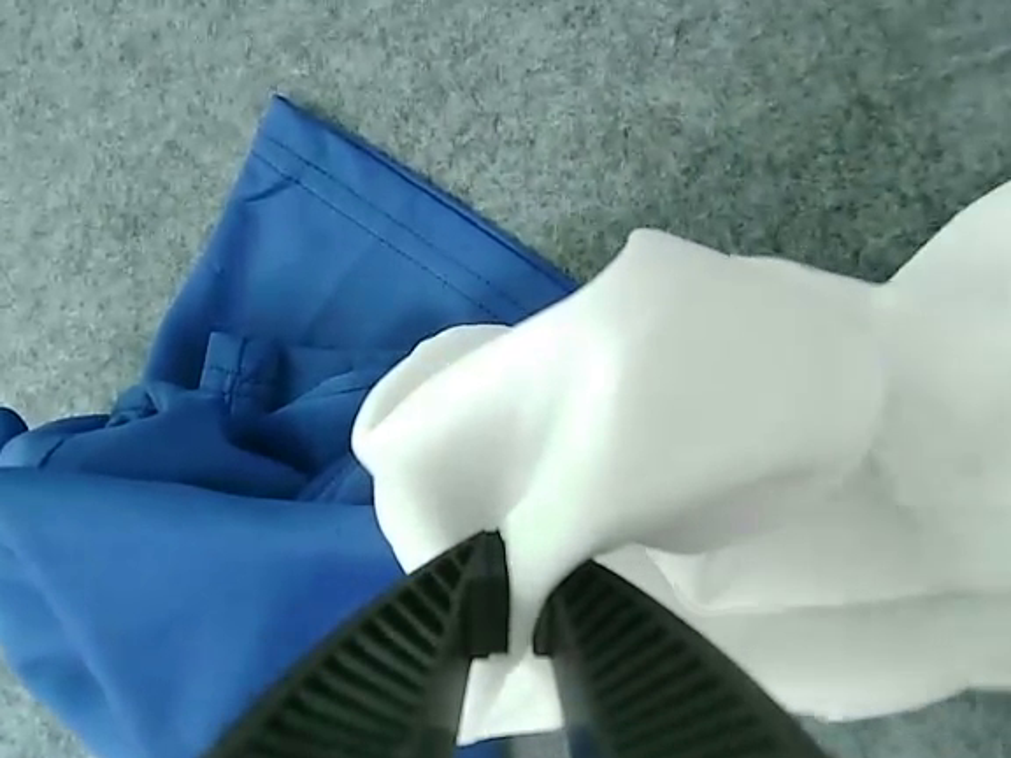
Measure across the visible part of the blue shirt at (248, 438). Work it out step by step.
Actual span ≈ 15.2 cm
Edges: (29, 689), (456, 202)
Span in the image = √((456 − 29)² + (689 − 202)²) = 648 px
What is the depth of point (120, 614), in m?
0.15
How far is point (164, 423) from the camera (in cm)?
16.9
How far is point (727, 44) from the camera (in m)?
0.20
